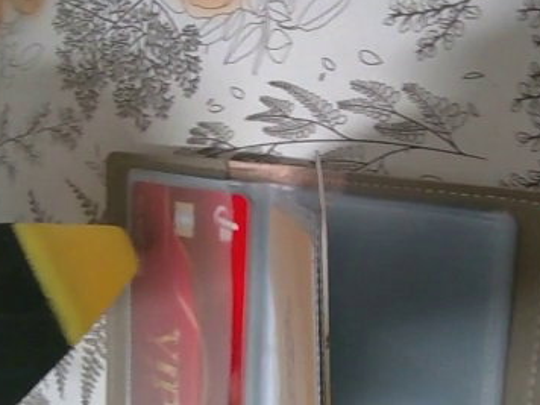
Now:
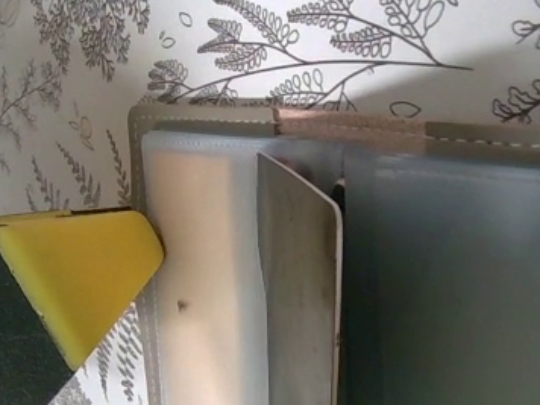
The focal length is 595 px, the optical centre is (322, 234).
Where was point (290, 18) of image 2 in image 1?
[340, 106]
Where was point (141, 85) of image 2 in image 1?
[180, 139]
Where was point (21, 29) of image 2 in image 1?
[39, 75]
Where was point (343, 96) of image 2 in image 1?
[381, 167]
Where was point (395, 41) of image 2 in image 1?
[428, 134]
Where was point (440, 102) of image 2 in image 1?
[460, 178]
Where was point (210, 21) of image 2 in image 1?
[262, 98]
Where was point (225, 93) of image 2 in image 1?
[270, 154]
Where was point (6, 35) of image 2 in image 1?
[17, 77]
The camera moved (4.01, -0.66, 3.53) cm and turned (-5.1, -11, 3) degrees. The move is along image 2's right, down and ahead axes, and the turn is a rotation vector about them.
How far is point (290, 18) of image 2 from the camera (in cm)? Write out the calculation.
Match in image 1: (340, 106)
Lens distortion: small
Corrected for the turn = (340, 106) rotated by (5.1, 11, -3) degrees = (450, 42)
Shift in x = 450 - 290 = 160 px
Pixels from centre = 450 - 322 = 128 px
Depth = (focal length × move right - pixels from centre × move ahead) / shift = (595 × 4.01 - 128 × 3.53) / 160 = (2385.95 - 451.84) / 160 = 1934.11 / 160 = 12.1 cm
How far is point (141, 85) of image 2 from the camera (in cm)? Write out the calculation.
Match in image 1: (180, 139)
Lens distortion: small
Corrected for the turn = (180, 139) rotated by (5.1, 11, -3) degrees = (289, 92)
Shift in x = 289 - 141 = 148 px
Pixels from centre = 289 - 322 = -33 px
Depth = (focal length × move right - pixels from centre × move ahead) / shift = (595 × 4.01 - (-33) × 3.53) / 148 = (2385.95 - (-116.49)) / 148 = 2502.44 / 148 = 16.9 cm
